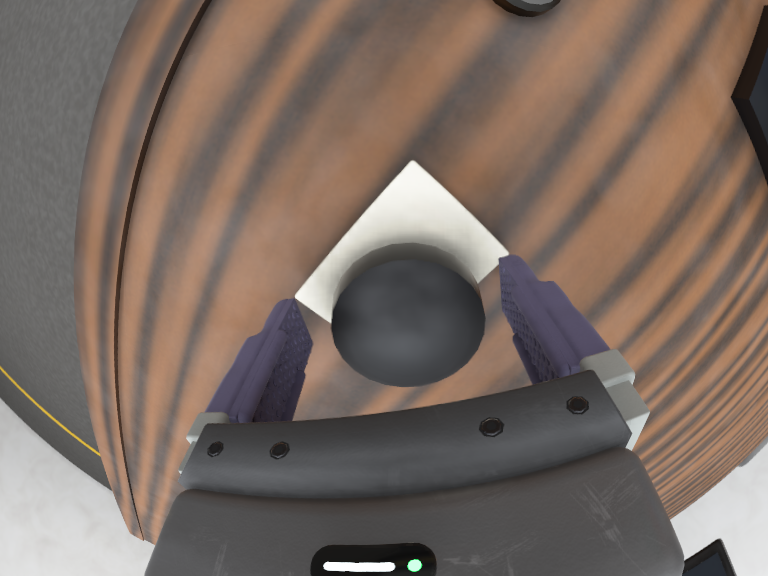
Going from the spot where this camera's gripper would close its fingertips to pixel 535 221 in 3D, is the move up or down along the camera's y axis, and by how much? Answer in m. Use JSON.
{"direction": "up", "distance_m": 0.043}

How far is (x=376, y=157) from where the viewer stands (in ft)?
0.493

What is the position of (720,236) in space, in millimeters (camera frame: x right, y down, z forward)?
(254, -39, 155)

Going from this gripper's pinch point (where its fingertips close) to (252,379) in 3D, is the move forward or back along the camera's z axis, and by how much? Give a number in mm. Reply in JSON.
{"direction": "back", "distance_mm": 51}

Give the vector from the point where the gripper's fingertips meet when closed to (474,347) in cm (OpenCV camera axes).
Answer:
(3.8, 2.3, 0.7)

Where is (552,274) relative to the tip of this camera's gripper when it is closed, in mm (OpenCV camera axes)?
(91, -15, 23)

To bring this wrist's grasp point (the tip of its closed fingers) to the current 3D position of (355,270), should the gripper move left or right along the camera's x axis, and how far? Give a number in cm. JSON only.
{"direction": "left", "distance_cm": 2.0}

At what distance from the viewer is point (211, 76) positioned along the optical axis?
0.423 ft

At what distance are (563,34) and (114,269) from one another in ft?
1.000

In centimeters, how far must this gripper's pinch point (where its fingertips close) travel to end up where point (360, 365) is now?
3.8

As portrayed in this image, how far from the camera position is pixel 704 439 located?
0.944 ft

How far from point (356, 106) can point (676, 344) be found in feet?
0.985

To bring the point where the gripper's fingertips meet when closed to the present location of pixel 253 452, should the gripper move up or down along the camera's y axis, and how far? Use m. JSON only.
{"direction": "down", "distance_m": 0.028}

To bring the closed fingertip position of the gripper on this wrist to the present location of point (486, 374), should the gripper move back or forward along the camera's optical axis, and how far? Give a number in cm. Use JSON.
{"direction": "forward", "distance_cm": 5.9}

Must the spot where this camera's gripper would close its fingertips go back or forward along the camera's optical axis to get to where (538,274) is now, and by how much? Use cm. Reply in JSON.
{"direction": "forward", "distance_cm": 2.3}

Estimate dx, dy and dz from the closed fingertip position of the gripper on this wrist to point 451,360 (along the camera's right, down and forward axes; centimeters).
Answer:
(2.6, 2.8, 0.5)

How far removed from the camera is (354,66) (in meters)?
0.129

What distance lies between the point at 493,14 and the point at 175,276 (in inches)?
9.19

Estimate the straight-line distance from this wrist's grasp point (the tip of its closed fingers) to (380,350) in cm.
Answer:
2.4

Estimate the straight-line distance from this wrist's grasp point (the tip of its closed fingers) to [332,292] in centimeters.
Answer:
4.6
